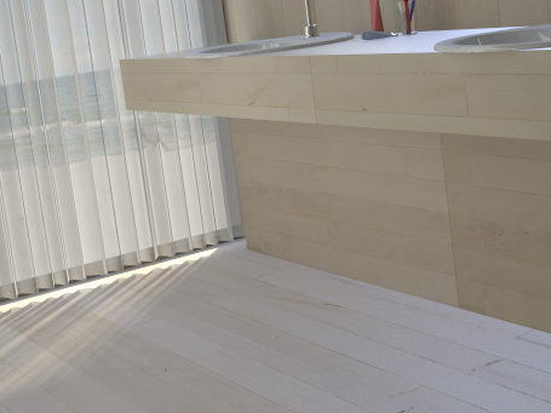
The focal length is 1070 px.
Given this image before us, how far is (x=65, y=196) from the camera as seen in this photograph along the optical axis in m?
3.76

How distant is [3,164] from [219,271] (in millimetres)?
823

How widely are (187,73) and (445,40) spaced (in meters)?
1.10

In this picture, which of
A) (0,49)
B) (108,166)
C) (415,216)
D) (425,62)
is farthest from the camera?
(108,166)

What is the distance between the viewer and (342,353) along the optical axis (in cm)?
281

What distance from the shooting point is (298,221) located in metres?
3.69

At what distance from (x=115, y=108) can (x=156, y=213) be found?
1.42ft

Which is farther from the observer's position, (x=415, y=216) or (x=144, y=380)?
(x=415, y=216)

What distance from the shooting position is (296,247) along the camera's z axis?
3.74 m

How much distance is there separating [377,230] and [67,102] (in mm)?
1202

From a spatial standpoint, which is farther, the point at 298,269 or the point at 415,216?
the point at 298,269

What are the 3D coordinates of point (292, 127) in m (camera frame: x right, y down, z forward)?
(0.06, -0.26, 3.59)

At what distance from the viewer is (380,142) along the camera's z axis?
3184 millimetres

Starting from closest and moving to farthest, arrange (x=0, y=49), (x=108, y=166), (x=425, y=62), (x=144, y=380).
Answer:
1. (x=425, y=62)
2. (x=144, y=380)
3. (x=0, y=49)
4. (x=108, y=166)

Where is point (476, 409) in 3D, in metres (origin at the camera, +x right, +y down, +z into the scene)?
(0.44, 0.44, 2.35)

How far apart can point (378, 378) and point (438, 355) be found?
191mm

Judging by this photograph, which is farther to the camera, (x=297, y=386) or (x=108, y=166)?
(x=108, y=166)

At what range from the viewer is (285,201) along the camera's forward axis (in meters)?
3.74

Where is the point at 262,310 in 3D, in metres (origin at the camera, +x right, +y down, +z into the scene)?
(-0.04, 0.31, 3.27)

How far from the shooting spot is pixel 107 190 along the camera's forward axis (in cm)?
381

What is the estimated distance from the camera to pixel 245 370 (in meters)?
2.79

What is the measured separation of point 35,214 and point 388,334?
55.6 inches

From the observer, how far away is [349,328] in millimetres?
2995
